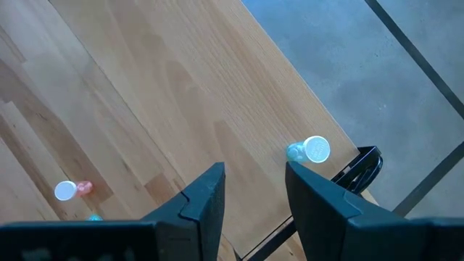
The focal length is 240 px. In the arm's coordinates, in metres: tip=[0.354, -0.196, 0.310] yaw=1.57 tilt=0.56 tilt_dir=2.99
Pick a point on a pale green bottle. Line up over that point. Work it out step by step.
Pale green bottle: at (307, 150)
Going straight down, the gripper lands at: (232, 175)
Error right in the picture ~ 0.067 m
Error up in the picture ~ 0.023 m
Picture right, in the arm's axes = (cos(yaw), sin(yaw)) = (cos(1.57), sin(1.57)) = (0.001, 1.000)
Picture up, in the arm's axes = (-sin(yaw), cos(yaw)) = (-1.000, 0.001)
Move = error right * picture right + error up * picture up = 0.067 * (0.001, 1.000) + 0.023 * (-1.000, 0.001) = (-0.023, 0.067) m
New position = tip + move = (0.354, -0.196) + (-0.023, 0.067) = (0.331, -0.129) m
Length of the move = sqrt((-0.023)**2 + 0.067**2) = 0.071 m
Lined up before moving (within 0.02 m)? 0.071 >= 0.02, so no
